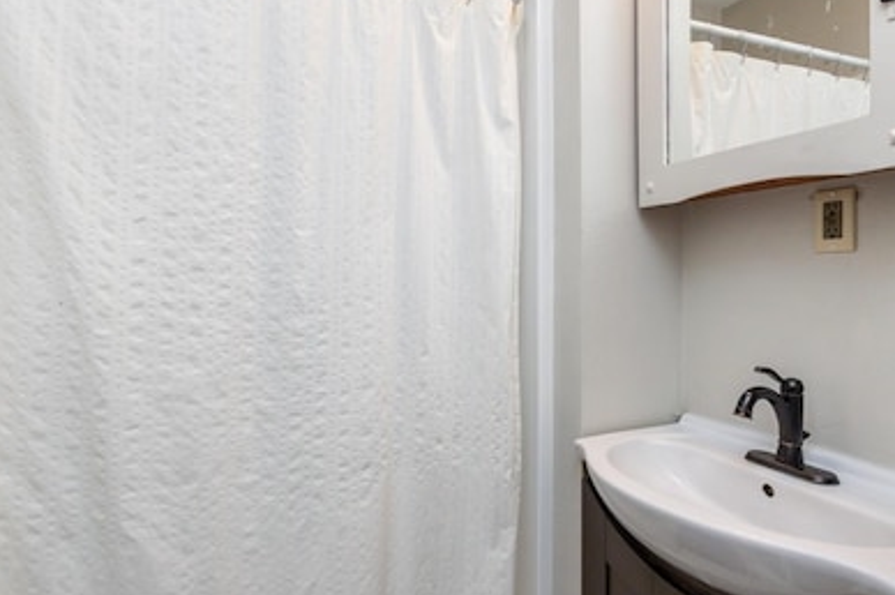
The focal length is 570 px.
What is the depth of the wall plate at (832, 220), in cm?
102.7
